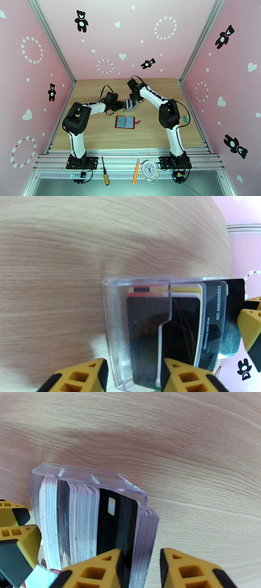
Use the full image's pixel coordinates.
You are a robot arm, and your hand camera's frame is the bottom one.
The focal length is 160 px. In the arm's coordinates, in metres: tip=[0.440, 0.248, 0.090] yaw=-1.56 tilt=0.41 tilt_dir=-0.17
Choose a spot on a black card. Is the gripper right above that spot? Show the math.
Black card: pixel (116, 527)
Where the gripper would land: (143, 555)
Offset right in the picture: about -0.017 m
Offset up in the picture: about 0.015 m
Picture right, in the arm's axes = (cos(yaw), sin(yaw)) = (cos(-1.56), sin(-1.56)) = (0.011, -1.000)
Picture up, in the arm's axes = (-sin(yaw), cos(yaw)) = (1.000, 0.011)
Move = offset right * picture right + offset up * picture up = -0.017 * (0.011, -1.000) + 0.015 * (1.000, 0.011) = (0.015, 0.017) m
New position = tip + move = (0.440, 0.248) + (0.015, 0.017) = (0.455, 0.265) m
Length of the move = sqrt(0.015^2 + 0.017^2) = 0.023 m
Lined up (within 0.02 m)? 0.023 >= 0.02, so no
